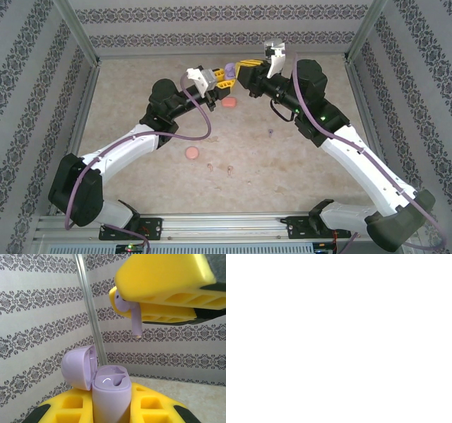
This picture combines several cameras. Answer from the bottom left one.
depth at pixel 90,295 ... 75.4 cm
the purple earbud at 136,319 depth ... 8.3 cm
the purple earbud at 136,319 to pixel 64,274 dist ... 68.2 cm
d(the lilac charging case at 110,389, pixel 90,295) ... 74.8 cm
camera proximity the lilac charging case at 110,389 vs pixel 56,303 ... the lilac charging case at 110,389
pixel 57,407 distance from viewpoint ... 6.1 cm
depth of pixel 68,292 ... 66.6 cm
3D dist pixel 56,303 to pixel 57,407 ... 61.9 cm
